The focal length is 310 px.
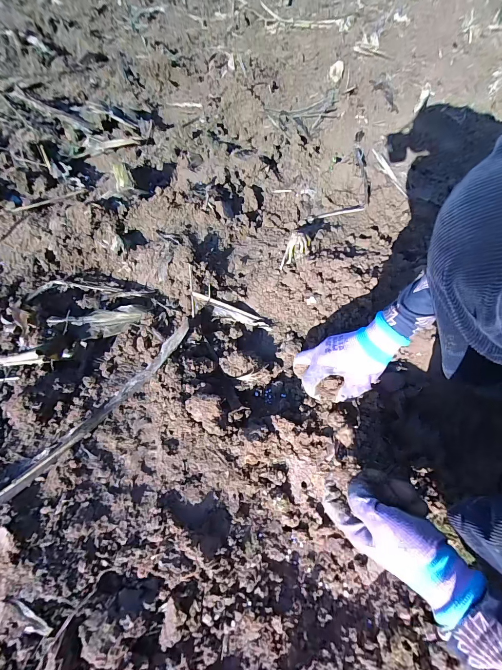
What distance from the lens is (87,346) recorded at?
507 millimetres

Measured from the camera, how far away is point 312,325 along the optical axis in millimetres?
520

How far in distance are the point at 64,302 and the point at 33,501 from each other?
33.3 centimetres

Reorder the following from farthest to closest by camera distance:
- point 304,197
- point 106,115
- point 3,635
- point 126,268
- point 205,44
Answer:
point 205,44 → point 106,115 → point 304,197 → point 126,268 → point 3,635

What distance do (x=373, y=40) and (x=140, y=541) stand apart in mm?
2448

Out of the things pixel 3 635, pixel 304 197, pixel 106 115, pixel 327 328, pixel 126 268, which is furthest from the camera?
pixel 106 115

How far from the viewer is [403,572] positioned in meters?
0.275

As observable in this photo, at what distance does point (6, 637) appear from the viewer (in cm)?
30.2

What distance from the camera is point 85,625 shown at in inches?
12.16

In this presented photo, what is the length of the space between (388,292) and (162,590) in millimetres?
522

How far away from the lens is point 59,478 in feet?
1.238

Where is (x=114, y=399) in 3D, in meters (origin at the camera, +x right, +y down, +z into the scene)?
(-0.189, 0.090, 0.428)

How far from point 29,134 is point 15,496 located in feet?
3.231

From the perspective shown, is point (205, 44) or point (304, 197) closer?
point (304, 197)

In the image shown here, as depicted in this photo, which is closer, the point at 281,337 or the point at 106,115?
the point at 281,337

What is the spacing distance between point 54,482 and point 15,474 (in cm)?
5.3

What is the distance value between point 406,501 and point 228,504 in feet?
0.685

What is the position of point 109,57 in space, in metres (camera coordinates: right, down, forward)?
(-0.594, -1.162, 1.292)

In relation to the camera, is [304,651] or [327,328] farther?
[327,328]

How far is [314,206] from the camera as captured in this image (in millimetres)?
729

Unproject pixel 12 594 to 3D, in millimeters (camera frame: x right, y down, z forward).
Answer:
(-243, 265, 314)

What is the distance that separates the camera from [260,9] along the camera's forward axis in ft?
5.810

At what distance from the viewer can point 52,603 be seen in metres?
0.316
